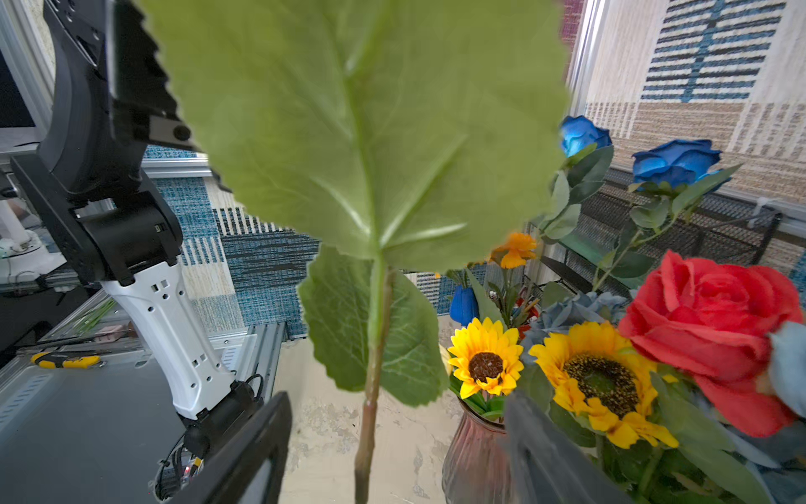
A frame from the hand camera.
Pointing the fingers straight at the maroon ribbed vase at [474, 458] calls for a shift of 9.3 centimetres to the right and 28.6 centimetres down.
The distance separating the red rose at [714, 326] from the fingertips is 16.2 centimetres.
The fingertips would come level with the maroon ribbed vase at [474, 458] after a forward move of 14.6 centimetres.
